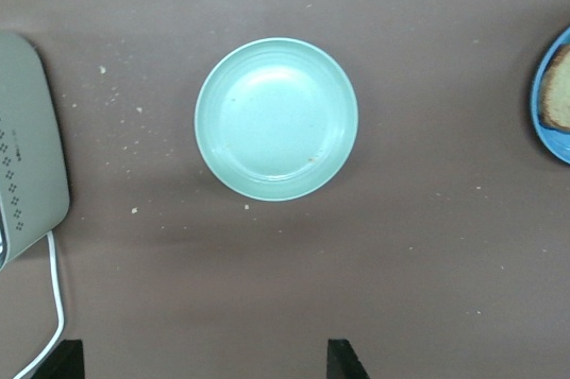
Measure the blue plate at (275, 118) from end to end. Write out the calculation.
True span ≈ 19.8 cm
Edges: (276, 38), (276, 200)
Span in the image = 200 - 38 = 162 px
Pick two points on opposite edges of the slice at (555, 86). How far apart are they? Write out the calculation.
True span ≈ 8.9 cm
Edges: (555, 54), (555, 128)
Span in the image = 128 - 54 = 74 px
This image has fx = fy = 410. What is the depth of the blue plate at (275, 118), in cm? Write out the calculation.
Distance = focal length * true span / span in the image = 410 * 19.8 / 162 = 50.1 cm
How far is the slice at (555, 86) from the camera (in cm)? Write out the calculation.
Distance = focal length * true span / span in the image = 410 * 8.9 / 74 = 49.3 cm
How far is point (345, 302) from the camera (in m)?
0.593
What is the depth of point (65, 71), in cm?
51.1
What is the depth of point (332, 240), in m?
0.569
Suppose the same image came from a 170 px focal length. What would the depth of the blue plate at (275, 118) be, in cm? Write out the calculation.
Distance = focal length * true span / span in the image = 170 * 19.8 / 162 = 20.8 cm
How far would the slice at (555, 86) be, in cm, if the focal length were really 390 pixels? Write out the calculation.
Distance = focal length * true span / span in the image = 390 * 8.9 / 74 = 46.9 cm
